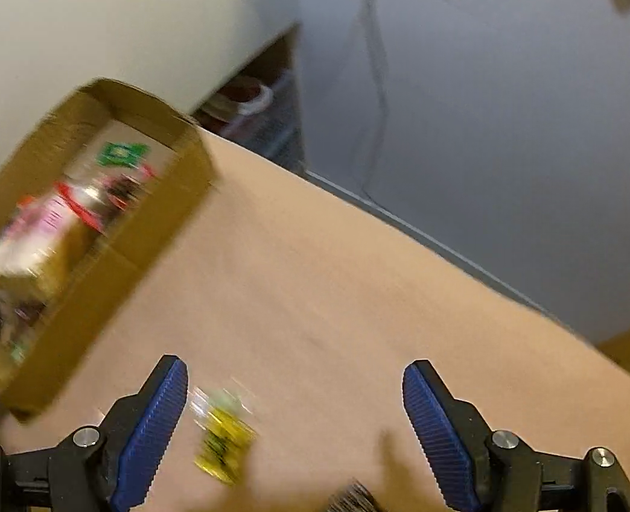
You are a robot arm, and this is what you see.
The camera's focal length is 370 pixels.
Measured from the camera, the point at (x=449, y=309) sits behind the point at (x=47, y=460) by 181 millimetres.
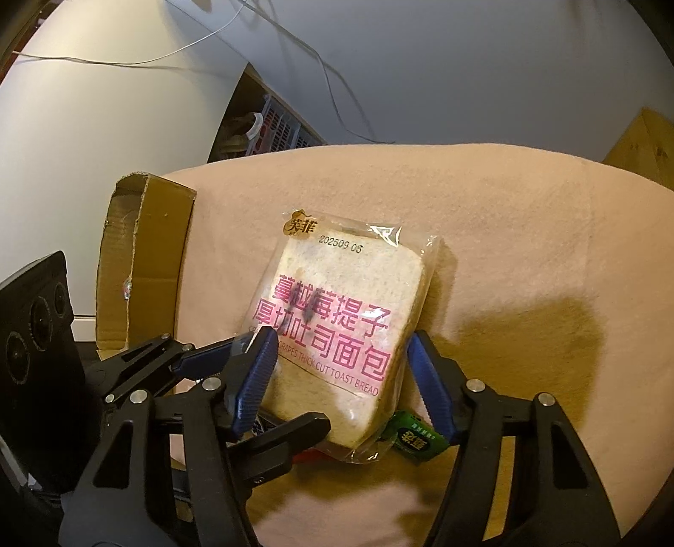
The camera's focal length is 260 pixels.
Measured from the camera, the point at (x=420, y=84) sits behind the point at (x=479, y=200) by 336 millimetres.
